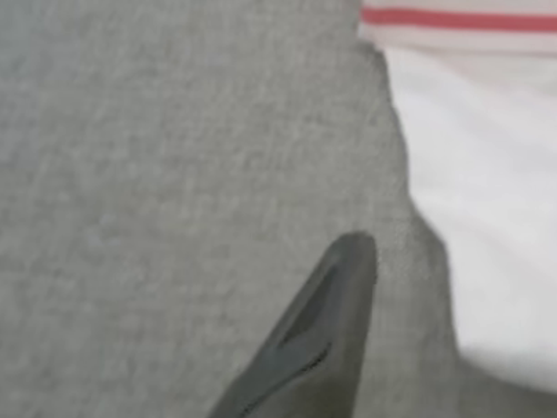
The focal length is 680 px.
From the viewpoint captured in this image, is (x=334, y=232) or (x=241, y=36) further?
(x=241, y=36)

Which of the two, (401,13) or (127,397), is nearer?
(127,397)

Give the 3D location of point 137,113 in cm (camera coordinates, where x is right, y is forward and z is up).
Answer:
(-2.5, 13.9, 1.8)

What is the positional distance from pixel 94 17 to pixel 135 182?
42mm

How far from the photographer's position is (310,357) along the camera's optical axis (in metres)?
0.082

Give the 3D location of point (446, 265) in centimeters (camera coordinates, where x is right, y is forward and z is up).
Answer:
(3.0, 12.1, -1.0)

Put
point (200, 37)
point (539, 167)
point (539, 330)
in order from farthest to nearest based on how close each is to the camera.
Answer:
1. point (200, 37)
2. point (539, 167)
3. point (539, 330)

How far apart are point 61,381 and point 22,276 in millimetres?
19

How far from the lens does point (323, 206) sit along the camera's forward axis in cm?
12.8

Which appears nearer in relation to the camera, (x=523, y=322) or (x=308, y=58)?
(x=523, y=322)

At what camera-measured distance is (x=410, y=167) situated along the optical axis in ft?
0.427

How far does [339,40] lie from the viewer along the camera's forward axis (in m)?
0.150

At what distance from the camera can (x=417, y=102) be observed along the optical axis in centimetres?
14.0

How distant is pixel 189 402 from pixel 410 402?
33 mm

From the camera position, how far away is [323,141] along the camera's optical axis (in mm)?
136

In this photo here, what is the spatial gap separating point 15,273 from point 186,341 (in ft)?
0.094

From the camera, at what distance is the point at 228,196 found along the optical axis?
0.423ft

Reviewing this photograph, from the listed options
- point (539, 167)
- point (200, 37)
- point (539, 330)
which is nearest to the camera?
point (539, 330)

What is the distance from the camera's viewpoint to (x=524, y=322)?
10.6cm

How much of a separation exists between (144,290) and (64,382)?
0.68 inches

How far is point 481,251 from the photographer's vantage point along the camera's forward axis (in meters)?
0.117

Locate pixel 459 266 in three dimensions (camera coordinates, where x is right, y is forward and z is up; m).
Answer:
(0.031, 0.115, -0.010)
